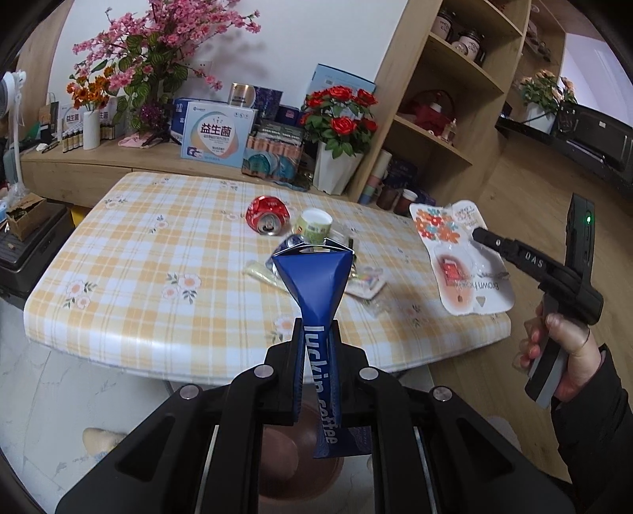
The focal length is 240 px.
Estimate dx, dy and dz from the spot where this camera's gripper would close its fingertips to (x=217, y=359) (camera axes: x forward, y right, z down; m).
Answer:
(0.154, -0.128, 0.093)

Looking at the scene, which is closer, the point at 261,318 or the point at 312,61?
the point at 261,318

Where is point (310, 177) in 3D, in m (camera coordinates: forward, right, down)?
(0.985, -0.018, -0.358)

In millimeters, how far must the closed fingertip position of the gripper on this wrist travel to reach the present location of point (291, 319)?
250

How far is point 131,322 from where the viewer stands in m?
0.262

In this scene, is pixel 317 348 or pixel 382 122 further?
pixel 382 122

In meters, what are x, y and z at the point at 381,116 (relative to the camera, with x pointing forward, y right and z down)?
(0.751, 0.244, -0.532)

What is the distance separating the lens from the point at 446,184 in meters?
0.959

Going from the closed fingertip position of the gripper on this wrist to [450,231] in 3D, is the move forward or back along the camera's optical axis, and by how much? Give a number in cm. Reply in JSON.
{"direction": "forward", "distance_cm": 14.3}

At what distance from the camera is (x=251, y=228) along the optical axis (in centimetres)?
52.5

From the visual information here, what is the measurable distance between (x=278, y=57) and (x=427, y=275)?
1094 mm

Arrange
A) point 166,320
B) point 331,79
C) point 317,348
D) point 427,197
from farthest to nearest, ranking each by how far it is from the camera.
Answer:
point 427,197, point 331,79, point 166,320, point 317,348

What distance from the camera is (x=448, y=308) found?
0.207 metres

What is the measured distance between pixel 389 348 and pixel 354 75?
1.043 m

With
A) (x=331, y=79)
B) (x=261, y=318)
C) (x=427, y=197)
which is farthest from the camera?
(x=427, y=197)

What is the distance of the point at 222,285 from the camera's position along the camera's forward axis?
1.235 ft

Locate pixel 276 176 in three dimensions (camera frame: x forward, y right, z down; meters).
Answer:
(0.829, -0.137, -0.307)

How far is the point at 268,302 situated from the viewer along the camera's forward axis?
38.4cm

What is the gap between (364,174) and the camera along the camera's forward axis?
2.751 ft

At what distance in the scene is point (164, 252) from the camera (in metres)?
0.383

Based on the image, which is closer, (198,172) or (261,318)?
(261,318)

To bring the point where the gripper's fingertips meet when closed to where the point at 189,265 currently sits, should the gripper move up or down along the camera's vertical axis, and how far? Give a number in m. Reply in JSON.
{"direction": "up", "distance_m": 0.031}

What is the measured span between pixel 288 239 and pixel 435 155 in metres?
0.994

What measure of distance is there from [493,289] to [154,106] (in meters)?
1.314

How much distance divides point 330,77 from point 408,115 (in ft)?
1.265

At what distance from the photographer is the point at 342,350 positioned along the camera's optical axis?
91 millimetres
